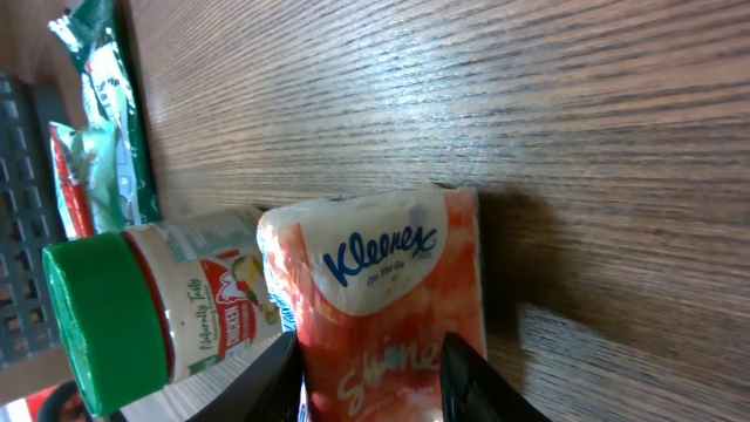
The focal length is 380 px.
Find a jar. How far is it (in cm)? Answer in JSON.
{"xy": [165, 310], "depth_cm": 13.2}
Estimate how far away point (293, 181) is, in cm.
16.7
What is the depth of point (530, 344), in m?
0.106
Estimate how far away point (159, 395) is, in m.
0.427
